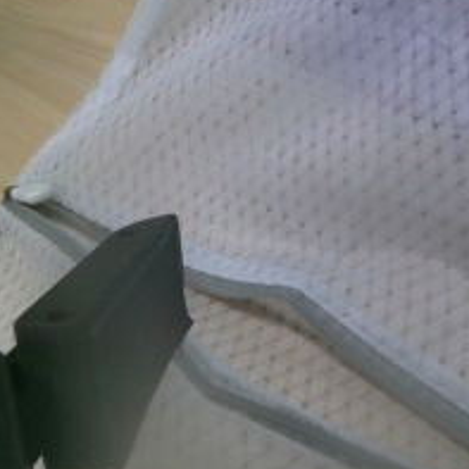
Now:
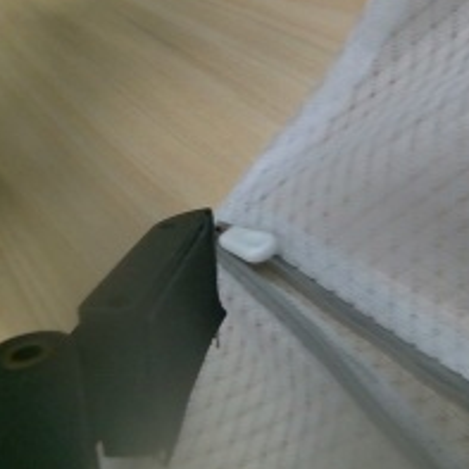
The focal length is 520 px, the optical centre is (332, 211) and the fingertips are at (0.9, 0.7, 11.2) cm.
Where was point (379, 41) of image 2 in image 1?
[137, 50]
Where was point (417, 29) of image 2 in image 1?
[162, 41]
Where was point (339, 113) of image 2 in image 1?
[110, 101]
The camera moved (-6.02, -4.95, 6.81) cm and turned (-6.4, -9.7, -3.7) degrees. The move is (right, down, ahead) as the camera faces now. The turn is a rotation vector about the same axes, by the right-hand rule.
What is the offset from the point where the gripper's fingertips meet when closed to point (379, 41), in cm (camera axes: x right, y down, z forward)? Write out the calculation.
Match in image 1: (137, 50)
Lens distortion: small
Without the rotation = (137, 50) rotated by (6.4, 9.7, 3.7) degrees = (239, -17)
Disparity in x = 239 − 379 = -140 px
Pixels from centre = 239 − 332 = -93 px
Depth = (focal length × move right − pixels from centre × move ahead) / disparity = (520 × (-6.02) − (-93) × 6.81) / (-140) = (-3130.4 − (-633.33)) / (-140) = -2497.07 / (-140) = 17.8 cm
Right of the camera = (x − centre x) × depth / focal length = (379 − 332) × 17.8 / 520 = 1.6 cm
Down from the camera = (y − centre y) × depth / focal length = (41 − 211) × 17.8 / 520 = -5.8 cm
From the fingertips = (right, down, depth) − fingertips = (1.6, -5.8, 17.8) − (0.9, 0.7, 11.2) = (0.7, -6.5, 6.6) cm
Between the fingers? no
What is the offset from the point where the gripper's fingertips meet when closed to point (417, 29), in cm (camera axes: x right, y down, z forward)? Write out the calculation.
Match in image 1: (162, 41)
Lens distortion: small
Without the rotation = (162, 41) rotated by (6.4, 9.7, 3.7) degrees = (263, -26)
Disparity in x = 263 − 417 = -154 px
Pixels from centre = 263 − 332 = -69 px
Depth = (focal length × move right − pixels from centre × move ahead) / disparity = (520 × (-6.02) − (-69) × 6.81) / (-154) = (-3130.4 − (-469.89)) / (-154) = -2660.51 / (-154) = 17.3 cm
Right of the camera = (x − centre x) × depth / focal length = (417 − 332) × 17.3 / 520 = 2.8 cm
Down from the camera = (y − centre y) × depth / focal length = (29 − 211) × 17.3 / 520 = -6.1 cm
From the fingertips = (right, down, depth) − fingertips = (2.8, -6.1, 17.3) − (0.9, 0.7, 11.2) = (1.9, -6.8, 6.1) cm
Between the fingers? no
